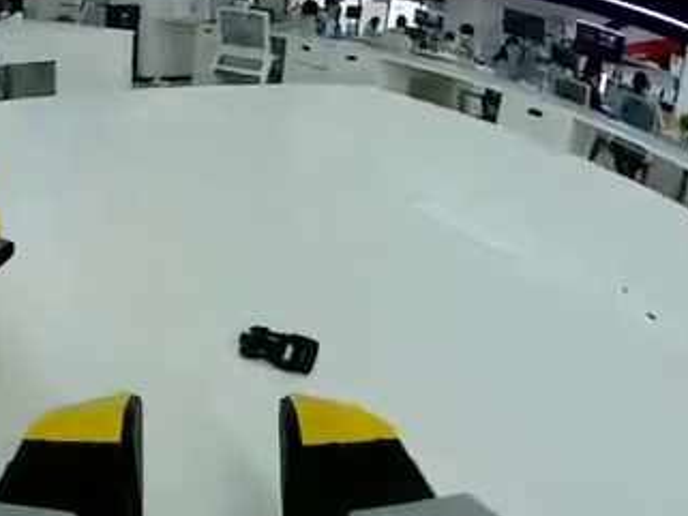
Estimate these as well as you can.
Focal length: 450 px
Which of these is closer to the viewer: pixel (20, 88) or pixel (556, 328)? Pixel (556, 328) sits closer.
Depth of pixel (61, 238) from the viewer? No need to be exact. Roughly 235 mm from the viewpoint.
Pixel (99, 320) is how far from pixel (556, 328)? No need to be exact. About 276 mm.
For my depth test, please say which of pixel (378, 202) and pixel (99, 320) is the farther object. I think pixel (378, 202).
From the camera's point of view, is pixel (496, 287) more than 700 mm away? no
How far into the scene is pixel (28, 86), counting from the camera? No need to be exact. That's 1637 mm.
